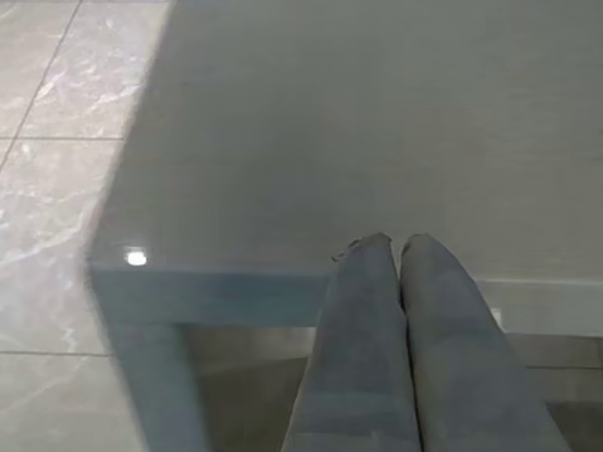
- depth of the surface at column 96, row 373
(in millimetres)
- Estimated at 1368 mm.
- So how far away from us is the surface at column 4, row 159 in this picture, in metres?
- I'd estimate 1.808 m.
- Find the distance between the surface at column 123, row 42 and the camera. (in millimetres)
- Around 2139 mm.
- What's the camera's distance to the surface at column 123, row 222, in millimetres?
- The surface at column 123, row 222 sits about 401 mm away.
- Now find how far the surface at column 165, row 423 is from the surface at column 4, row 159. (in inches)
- 58.1 in
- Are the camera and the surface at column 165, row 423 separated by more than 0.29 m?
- Yes
